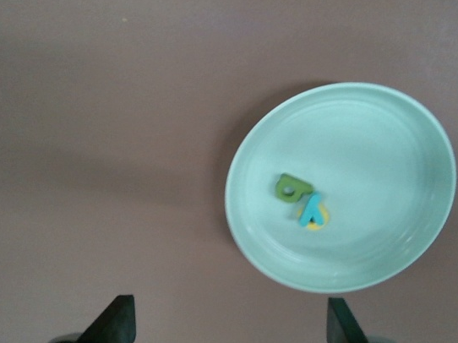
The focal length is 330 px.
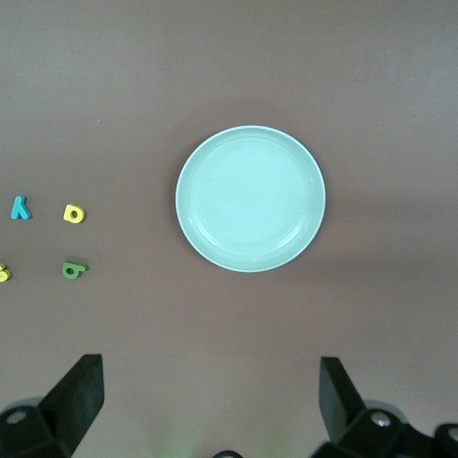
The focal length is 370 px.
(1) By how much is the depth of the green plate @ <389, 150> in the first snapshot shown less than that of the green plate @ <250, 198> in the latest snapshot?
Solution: 0.22 m
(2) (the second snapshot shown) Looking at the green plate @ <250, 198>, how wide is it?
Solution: 0.20 m
